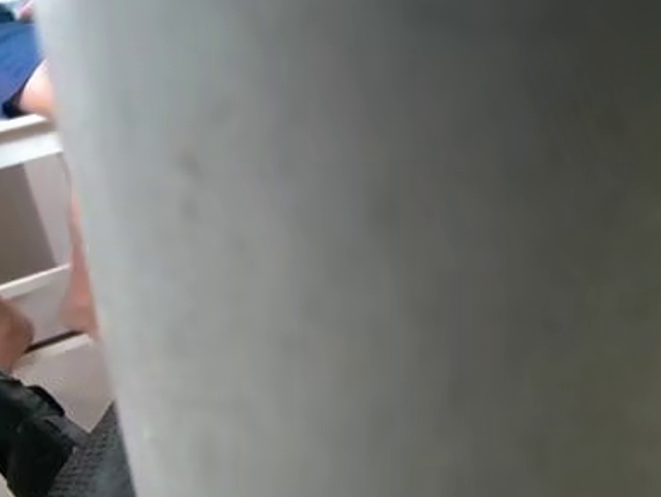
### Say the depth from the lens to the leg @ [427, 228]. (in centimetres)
4.7

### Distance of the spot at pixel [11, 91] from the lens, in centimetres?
98.5

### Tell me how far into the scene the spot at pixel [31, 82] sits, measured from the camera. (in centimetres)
98.1

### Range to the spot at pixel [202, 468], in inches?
2.3

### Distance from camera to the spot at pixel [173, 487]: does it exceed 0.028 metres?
Yes

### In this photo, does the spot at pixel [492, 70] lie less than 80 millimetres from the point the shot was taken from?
Yes

